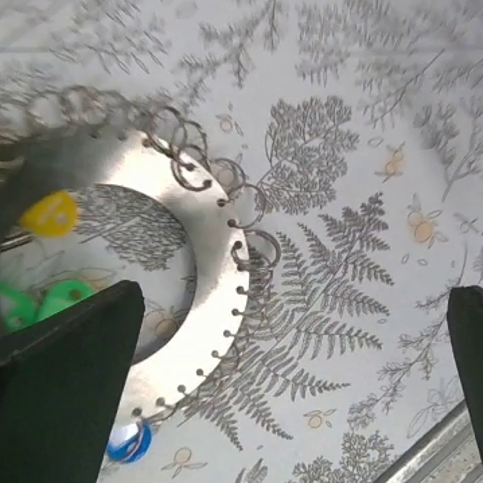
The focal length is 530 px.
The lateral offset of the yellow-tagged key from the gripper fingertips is 11.2 centimeters to the left.
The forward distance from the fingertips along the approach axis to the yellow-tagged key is 7.5 centimeters.
